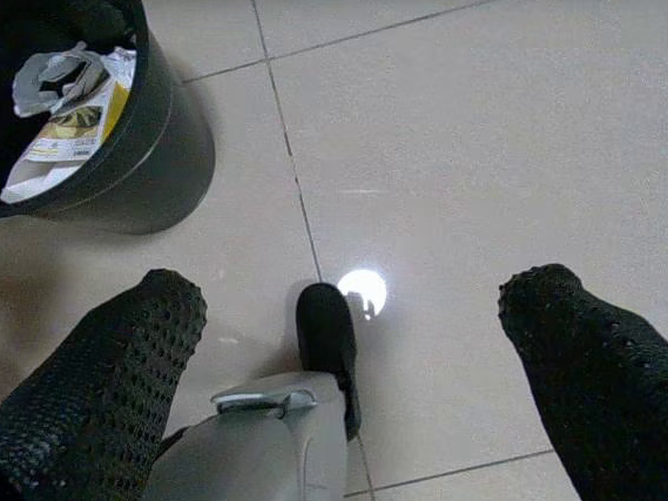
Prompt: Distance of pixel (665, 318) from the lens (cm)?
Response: about 57.7cm

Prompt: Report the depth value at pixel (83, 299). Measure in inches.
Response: about 24.3in

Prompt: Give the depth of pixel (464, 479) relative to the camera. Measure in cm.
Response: about 57.2cm

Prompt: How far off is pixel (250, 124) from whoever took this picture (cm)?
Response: about 62.8cm

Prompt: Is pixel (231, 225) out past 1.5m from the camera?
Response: no

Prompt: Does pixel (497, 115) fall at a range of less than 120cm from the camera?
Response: yes

